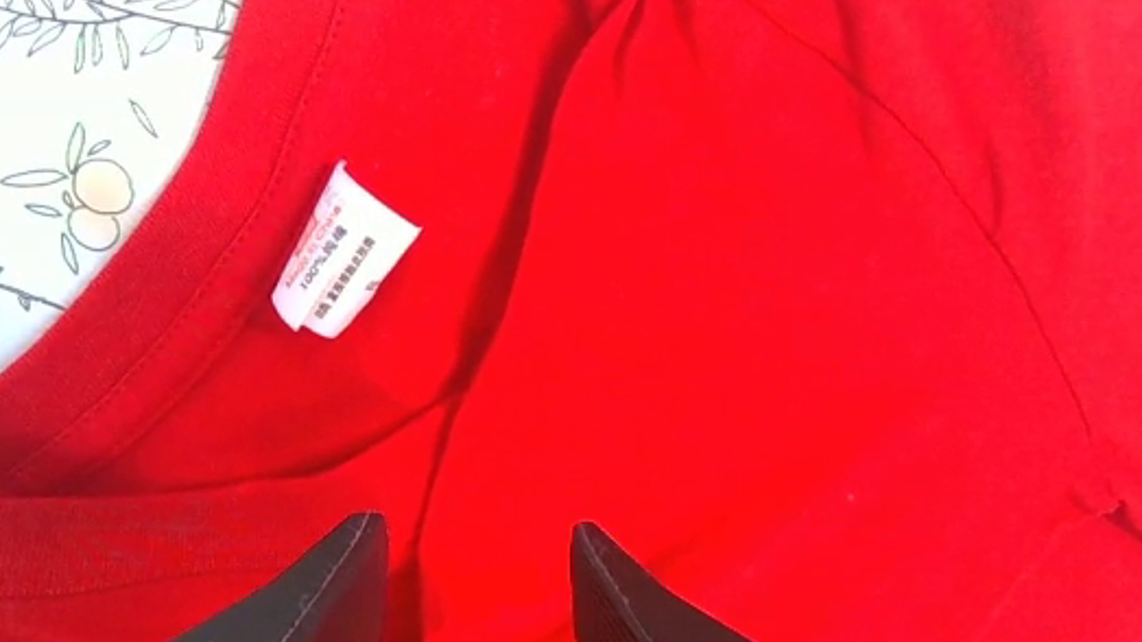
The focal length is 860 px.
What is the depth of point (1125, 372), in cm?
22.5
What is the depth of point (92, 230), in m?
0.15
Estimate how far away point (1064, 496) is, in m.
0.23
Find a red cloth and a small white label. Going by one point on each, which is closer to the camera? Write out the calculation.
Red cloth: at (793, 284), depth ≈ 19.0 cm
Small white label: at (352, 243), depth ≈ 14.5 cm
Depths: 14.5 < 19.0
Closer: small white label
